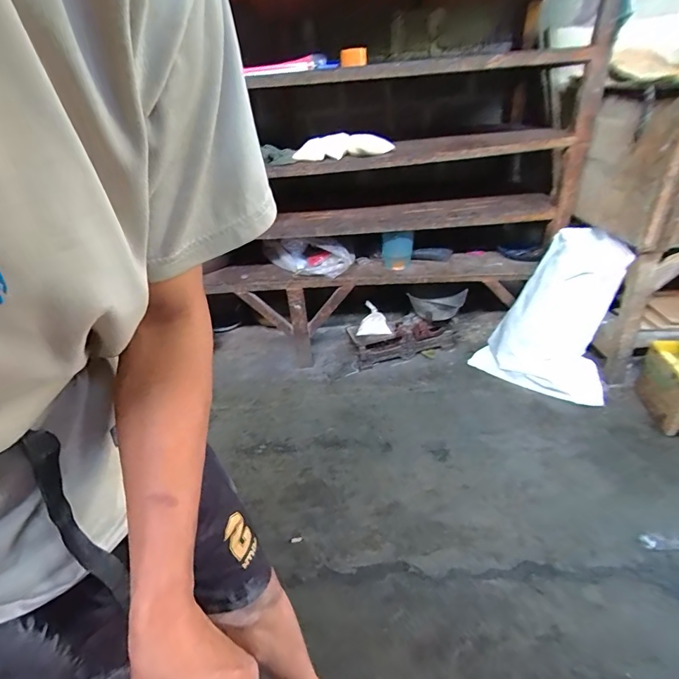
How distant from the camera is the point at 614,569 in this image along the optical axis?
94.5 cm

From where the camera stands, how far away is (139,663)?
0.244 m

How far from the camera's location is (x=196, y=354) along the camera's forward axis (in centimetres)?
29.8

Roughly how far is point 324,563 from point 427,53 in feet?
6.089

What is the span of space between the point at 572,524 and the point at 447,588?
0.395 metres

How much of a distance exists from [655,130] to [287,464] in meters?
1.456

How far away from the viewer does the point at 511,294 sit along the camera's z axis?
5.579ft

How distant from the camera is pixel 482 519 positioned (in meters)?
1.100

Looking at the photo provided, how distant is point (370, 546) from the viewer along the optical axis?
1.040 metres

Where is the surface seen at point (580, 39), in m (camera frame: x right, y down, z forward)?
(0.735, -0.913, 1.201)

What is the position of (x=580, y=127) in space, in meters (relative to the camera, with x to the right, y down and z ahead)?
(0.752, -0.661, 1.231)

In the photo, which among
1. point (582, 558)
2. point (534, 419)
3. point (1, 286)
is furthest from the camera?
point (534, 419)

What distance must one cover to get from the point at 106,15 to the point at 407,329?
1635 millimetres

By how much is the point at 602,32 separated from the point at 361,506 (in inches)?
58.39

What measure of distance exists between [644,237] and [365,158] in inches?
36.70

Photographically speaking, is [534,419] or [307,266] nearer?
[534,419]

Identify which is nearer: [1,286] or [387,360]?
[1,286]

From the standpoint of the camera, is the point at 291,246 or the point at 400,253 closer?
the point at 400,253

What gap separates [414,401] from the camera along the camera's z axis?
157.4 cm

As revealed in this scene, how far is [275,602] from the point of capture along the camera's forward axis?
22.92 inches

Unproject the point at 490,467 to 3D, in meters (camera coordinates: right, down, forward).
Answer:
(0.481, 0.407, 1.248)

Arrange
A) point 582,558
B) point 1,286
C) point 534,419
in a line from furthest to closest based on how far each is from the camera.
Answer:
point 534,419 → point 582,558 → point 1,286

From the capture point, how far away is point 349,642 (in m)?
0.884
